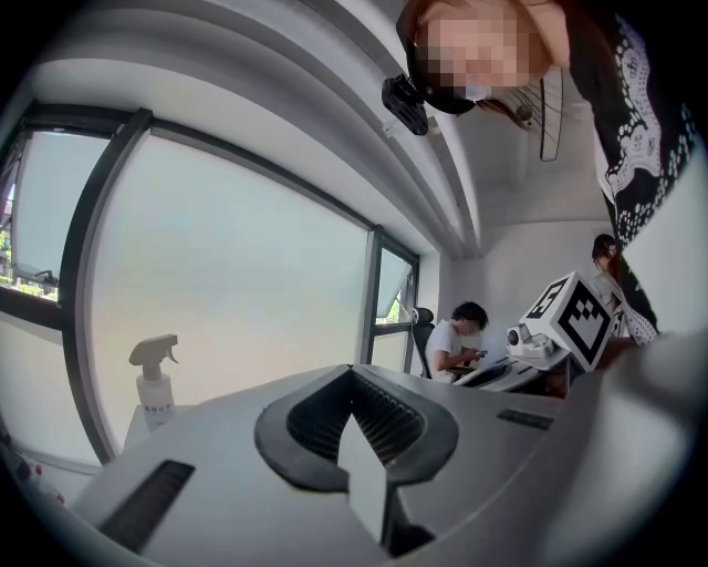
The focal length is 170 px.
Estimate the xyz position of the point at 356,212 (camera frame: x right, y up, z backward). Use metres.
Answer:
(0.029, 0.533, -1.187)

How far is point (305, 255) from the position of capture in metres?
0.968

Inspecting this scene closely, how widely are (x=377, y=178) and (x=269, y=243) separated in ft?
2.399

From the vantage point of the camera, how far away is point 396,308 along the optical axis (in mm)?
2028

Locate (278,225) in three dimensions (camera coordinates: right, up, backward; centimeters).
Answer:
(-40.4, 31.6, -83.5)

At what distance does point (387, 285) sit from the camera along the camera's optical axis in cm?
182.9

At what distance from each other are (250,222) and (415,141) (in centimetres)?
94.7

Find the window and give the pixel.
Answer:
(220, 298)

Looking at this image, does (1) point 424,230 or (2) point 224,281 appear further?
(1) point 424,230

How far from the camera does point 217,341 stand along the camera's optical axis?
1.986 ft

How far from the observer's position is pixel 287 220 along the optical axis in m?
0.872

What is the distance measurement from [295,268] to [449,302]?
2.161m

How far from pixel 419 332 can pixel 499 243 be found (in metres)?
2.077

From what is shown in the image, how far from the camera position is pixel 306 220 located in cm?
96.7

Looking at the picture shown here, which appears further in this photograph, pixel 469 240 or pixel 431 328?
pixel 469 240

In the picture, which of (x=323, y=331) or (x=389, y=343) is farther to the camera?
(x=389, y=343)

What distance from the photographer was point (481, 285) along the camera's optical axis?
2.135 m

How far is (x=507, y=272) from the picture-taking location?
1908 mm
